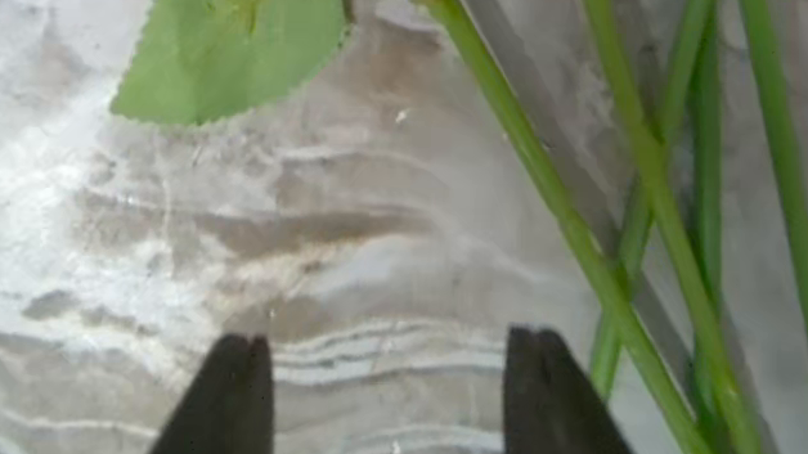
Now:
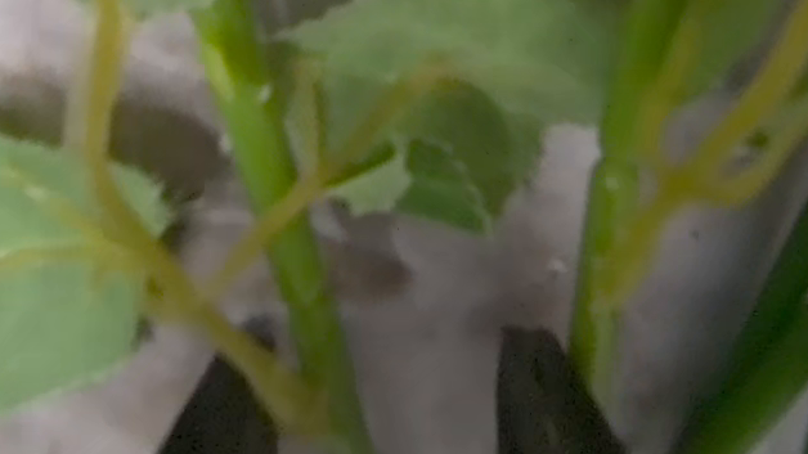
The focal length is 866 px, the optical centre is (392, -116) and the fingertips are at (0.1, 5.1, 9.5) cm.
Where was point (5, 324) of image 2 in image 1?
[279, 29]
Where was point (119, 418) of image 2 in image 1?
[336, 81]
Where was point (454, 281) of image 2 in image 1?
out of view
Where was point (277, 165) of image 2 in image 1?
out of view
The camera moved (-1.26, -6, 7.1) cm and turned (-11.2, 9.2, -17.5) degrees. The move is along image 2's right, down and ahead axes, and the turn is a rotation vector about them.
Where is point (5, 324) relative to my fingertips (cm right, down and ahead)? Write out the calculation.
In image 1: (279, 29)
Lens distortion: small
Corrected for the turn = (279, 29) rotated by (11.2, -9.2, 17.5) degrees = (123, -200)
Parallax in y = -200 - 324 = -524 px
Pixels from centre = -200 - (-116) = -84 px
Depth = (focal length * move down - pixels from centre * move ahead) / parallax = (866 * (-6) - (-84) * 7.1) / (-524) = (-5196 - (-596.4)) / (-524) = -4599.6 / (-524) = 8.8 cm
Right of the camera ≈ -3.9 cm
Down from the camera ≈ 4.2 cm
From the fingertips = (right, down, depth) - fingertips = (-3.9, 4.2, 8.8) - (0.1, 5.1, 9.5) = (-4.0, -0.9, -0.7) cm
Would closing now pinch that exact spot? maybe
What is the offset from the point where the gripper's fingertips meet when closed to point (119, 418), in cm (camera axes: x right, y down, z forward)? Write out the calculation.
In image 1: (336, 81)
Lens distortion: small
Corrected for the turn = (336, 81) rotated by (11.2, -9.2, 17.5) degrees = (166, -134)
Parallax in y = -134 - 418 = -552 px
Pixels from centre = -134 - (-116) = -18 px
Depth = (focal length * move down - pixels from centre * move ahead) / parallax = (866 * (-6) - (-18) * 7.1) / (-552) = (-5196 - (-127.8)) / (-552) = -5068.2 / (-552) = 9.2 cm
Right of the camera ≈ -2.9 cm
Down from the camera ≈ 5.3 cm
From the fingertips = (right, down, depth) - fingertips = (-2.9, 5.3, 9.2) - (0.1, 5.1, 9.5) = (-3.0, 0.2, -0.3) cm
Would closing now pinch that exact spot? maybe
